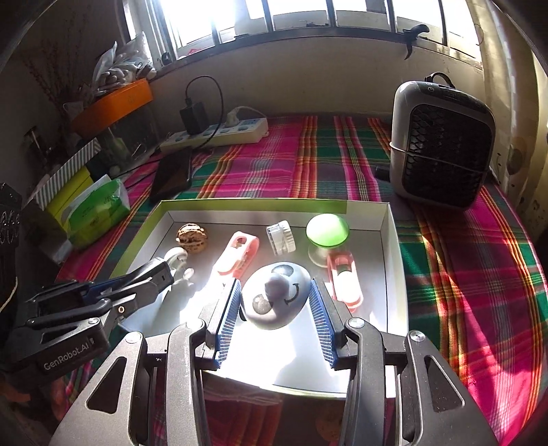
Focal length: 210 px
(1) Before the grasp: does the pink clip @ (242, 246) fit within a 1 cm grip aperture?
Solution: No.
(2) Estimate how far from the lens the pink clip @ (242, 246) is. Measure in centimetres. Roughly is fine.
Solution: 18 cm.
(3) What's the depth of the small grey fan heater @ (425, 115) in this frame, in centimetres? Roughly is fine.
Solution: 13 cm.
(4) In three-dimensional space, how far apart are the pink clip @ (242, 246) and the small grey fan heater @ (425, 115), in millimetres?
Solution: 203 mm.
